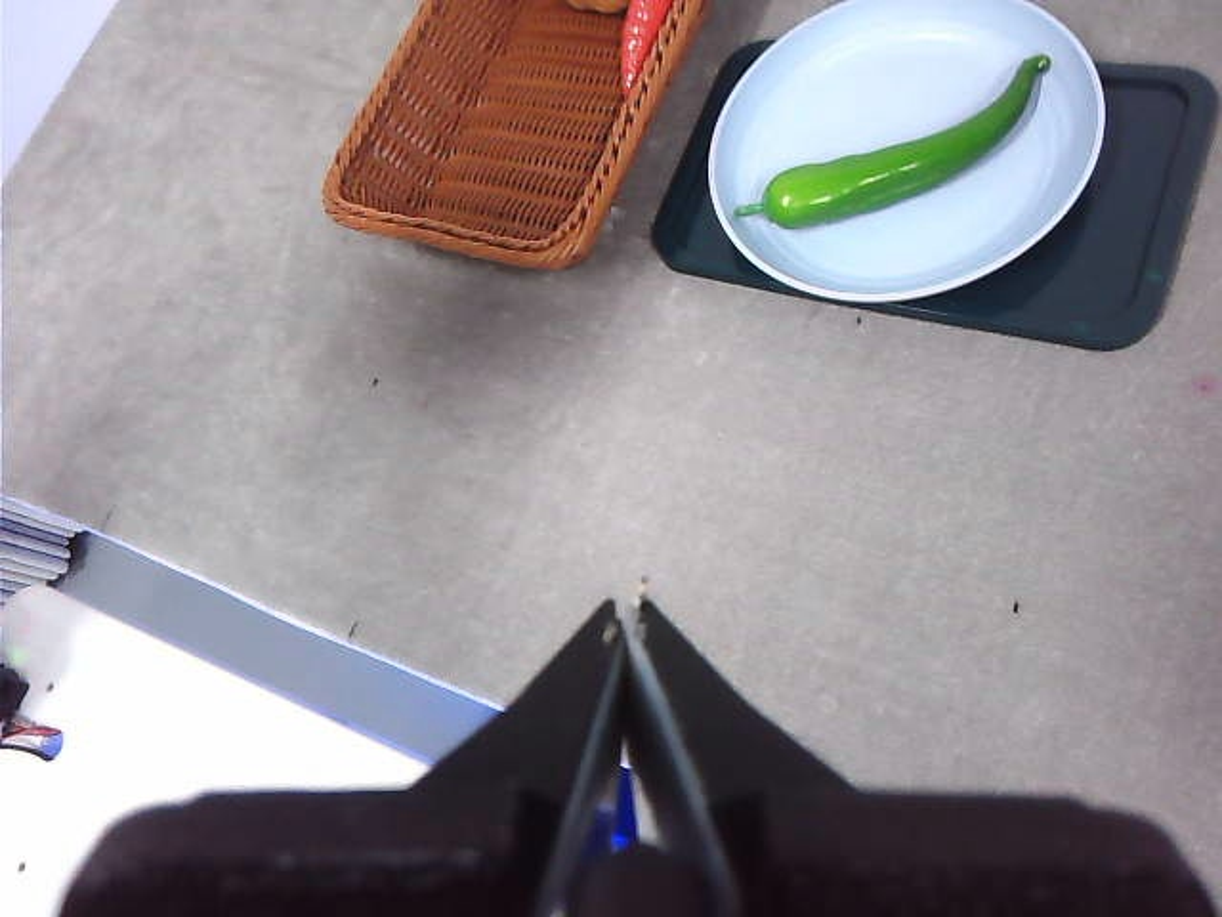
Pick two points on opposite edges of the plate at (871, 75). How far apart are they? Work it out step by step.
Physical size ≈ 19.4 cm
Edges: (711, 150), (1098, 150)
Apparent size = 1098 - 711 = 387 px
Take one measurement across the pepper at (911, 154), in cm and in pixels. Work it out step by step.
Physical size ≈ 14.1 cm
Edges: (771, 219), (1028, 101)
Apparent size = √((1028 - 771)² + (219 - 101)²) = 283 px
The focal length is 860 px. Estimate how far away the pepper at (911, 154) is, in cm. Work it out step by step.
Distance = focal length × physical size / apparent size = 860 × 14.1 / 283 = 42.8 cm
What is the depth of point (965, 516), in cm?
40.5
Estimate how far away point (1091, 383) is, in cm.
40.7
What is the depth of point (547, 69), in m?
0.573
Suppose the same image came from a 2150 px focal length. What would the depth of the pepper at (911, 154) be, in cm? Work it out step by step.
Distance = focal length × physical size / apparent size = 2150 × 14.1 / 283 = 107.1 cm
